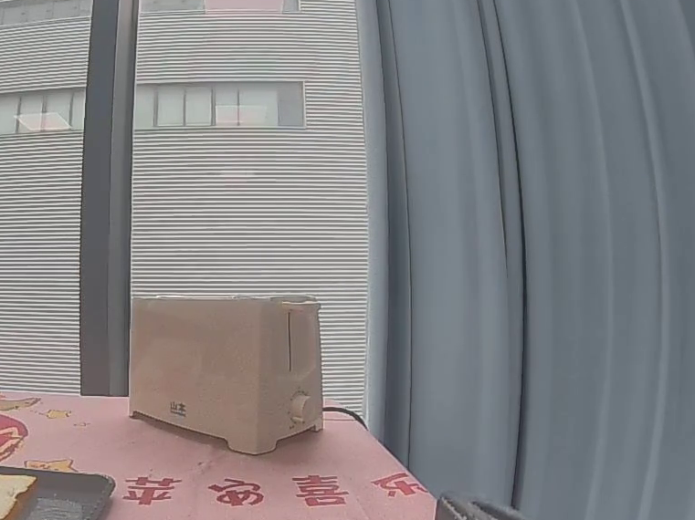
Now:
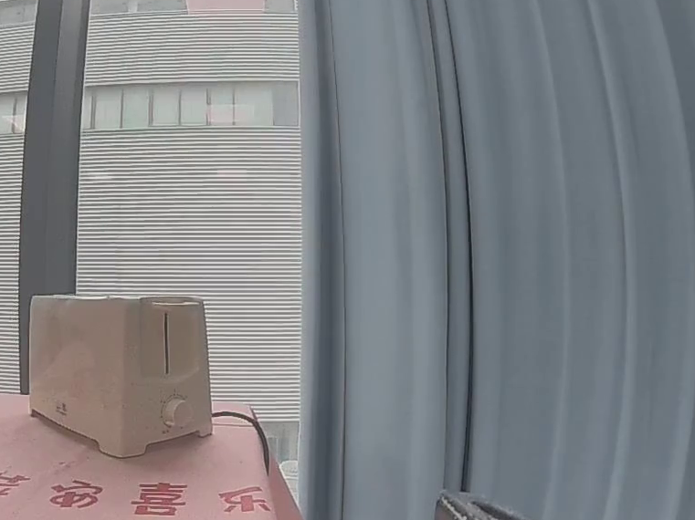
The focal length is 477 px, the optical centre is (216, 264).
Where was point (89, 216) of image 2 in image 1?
[144, 216]
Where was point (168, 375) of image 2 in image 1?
[293, 372]
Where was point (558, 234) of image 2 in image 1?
[601, 233]
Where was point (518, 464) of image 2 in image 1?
[566, 456]
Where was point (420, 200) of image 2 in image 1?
[485, 201]
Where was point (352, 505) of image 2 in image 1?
hidden
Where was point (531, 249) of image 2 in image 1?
[578, 247]
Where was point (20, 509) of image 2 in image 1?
[193, 512]
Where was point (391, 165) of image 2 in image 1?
[457, 168]
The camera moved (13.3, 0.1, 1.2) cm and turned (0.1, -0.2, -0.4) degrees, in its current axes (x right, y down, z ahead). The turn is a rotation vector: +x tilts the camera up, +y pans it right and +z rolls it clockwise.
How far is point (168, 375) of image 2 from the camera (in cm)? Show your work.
In image 1: (293, 372)
Lens distortion: small
Corrected for the turn = (293, 372) rotated by (-0.1, 0.2, 0.4) degrees = (294, 373)
Disparity in x = 294 − 168 = 126 px
Pixels from centre = 294 − 216 = 78 px
Depth = (focal length × move right − pixels from centre × move ahead) ÷ disparity = (477 × 13.3 − 78 × 1.2) ÷ 126 = (6344.1 − 93.6) ÷ 126 = 6250.5 ÷ 126 = 49.6 cm
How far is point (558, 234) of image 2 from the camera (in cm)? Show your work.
In image 1: (601, 233)
Lens distortion: too large to triangulate
Estimated depth ≈ 79.4 cm
